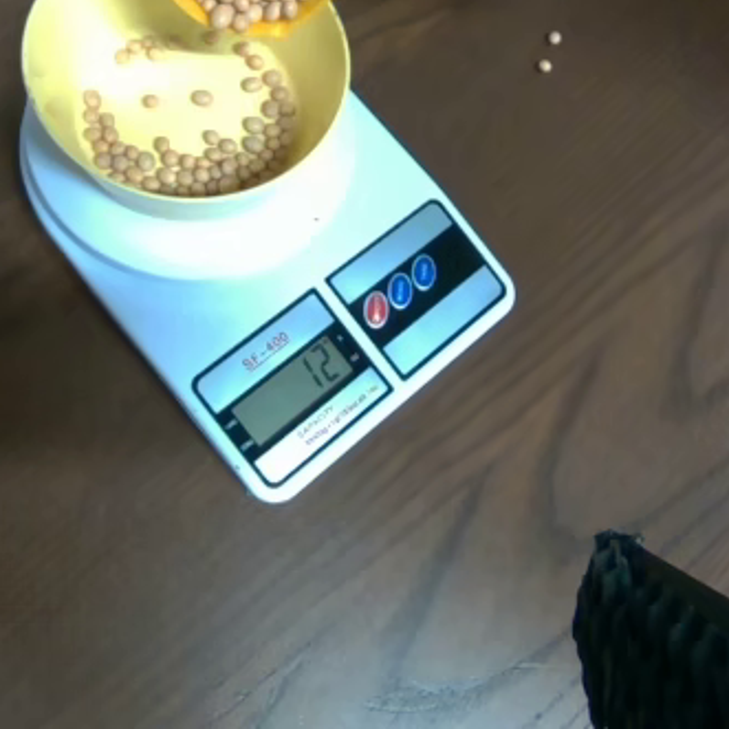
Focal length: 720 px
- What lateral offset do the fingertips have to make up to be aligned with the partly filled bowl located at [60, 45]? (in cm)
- Left: 8.4 centimetres.
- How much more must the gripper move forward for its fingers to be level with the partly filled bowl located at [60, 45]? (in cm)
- Approx. 22.1 centimetres.
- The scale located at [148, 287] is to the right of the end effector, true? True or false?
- False.
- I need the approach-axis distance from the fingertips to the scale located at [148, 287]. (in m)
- Approx. 0.203 metres.
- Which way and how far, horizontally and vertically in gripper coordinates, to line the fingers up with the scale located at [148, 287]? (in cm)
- Left: 5.4 centimetres; down: 4.1 centimetres.
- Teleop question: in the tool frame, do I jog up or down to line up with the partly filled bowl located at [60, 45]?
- Up.
